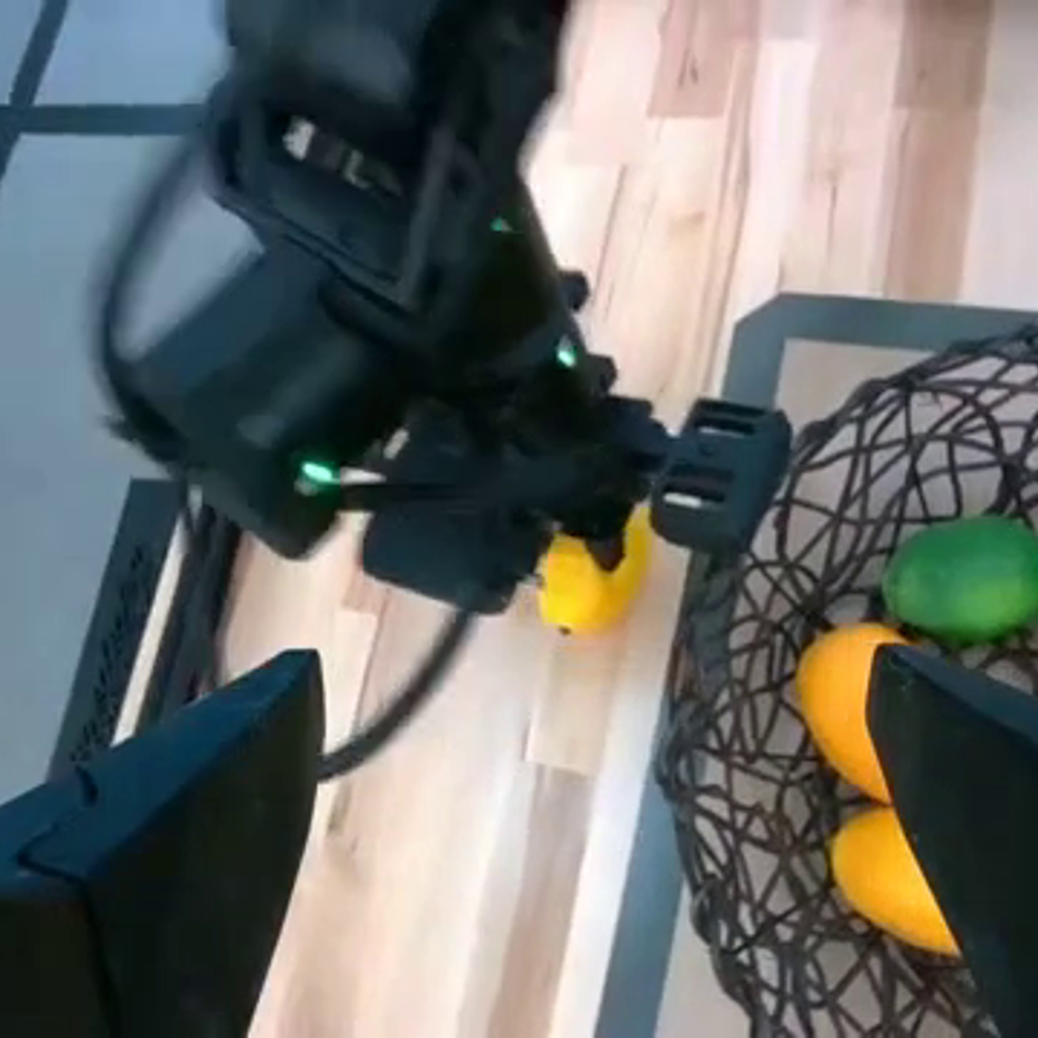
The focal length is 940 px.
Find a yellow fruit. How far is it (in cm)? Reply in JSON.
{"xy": [837, 661], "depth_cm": 37.1}
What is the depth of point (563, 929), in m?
0.430
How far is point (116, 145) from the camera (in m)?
1.884
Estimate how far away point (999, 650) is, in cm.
40.3
